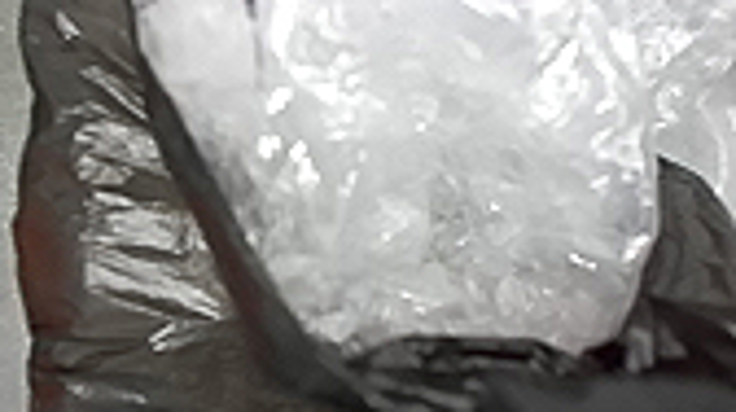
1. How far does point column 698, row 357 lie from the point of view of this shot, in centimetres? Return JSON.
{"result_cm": 12.2}
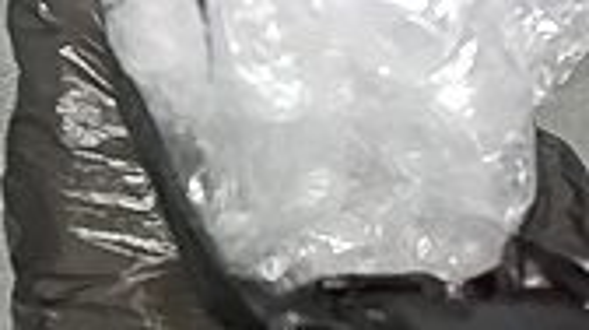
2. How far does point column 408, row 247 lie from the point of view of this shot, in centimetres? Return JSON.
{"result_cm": 13.7}
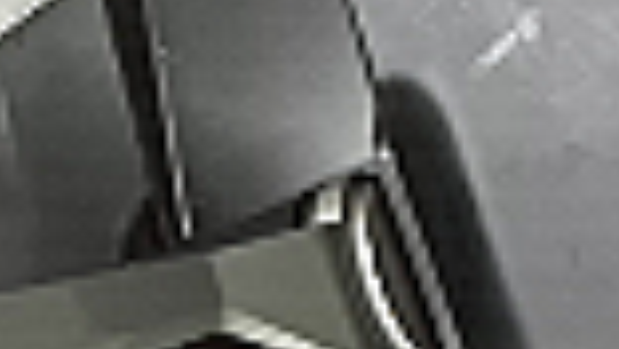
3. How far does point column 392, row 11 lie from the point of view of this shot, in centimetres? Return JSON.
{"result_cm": 44.1}
